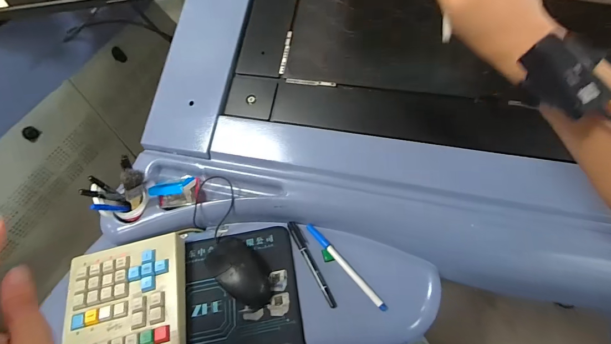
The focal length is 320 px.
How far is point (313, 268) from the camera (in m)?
0.462
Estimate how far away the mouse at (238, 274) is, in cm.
45.6
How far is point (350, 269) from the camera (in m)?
0.456
